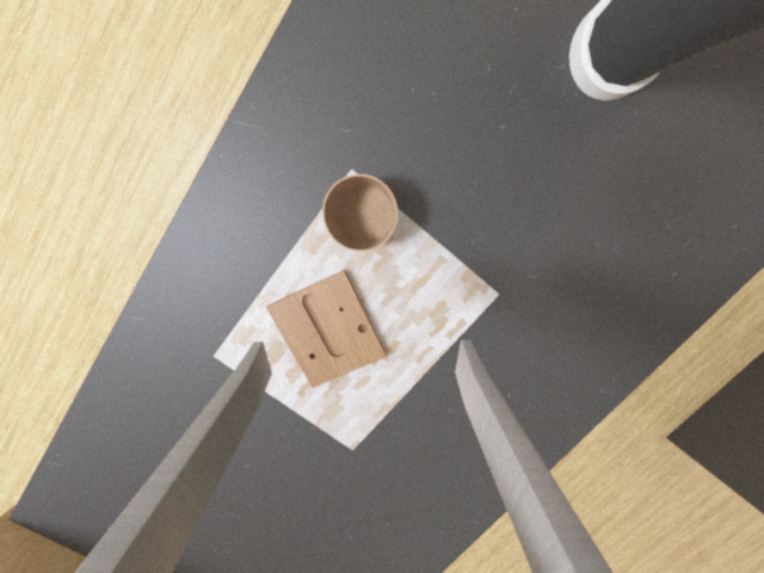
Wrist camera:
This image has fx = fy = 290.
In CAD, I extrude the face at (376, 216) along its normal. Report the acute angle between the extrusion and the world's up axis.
0°
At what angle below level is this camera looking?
77°
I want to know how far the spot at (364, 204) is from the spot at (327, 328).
15.6 cm
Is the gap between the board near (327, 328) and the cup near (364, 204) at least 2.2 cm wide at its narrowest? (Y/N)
Y
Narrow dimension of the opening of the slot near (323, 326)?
2.1 cm
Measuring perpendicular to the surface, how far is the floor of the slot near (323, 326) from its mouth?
0.6 cm
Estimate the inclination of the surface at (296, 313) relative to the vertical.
90°
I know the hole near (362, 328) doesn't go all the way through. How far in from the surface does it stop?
0.8 cm
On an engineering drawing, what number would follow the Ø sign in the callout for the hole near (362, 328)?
1.2 cm
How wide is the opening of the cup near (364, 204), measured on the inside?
7.0 cm
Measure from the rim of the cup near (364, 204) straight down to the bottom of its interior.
5.0 cm
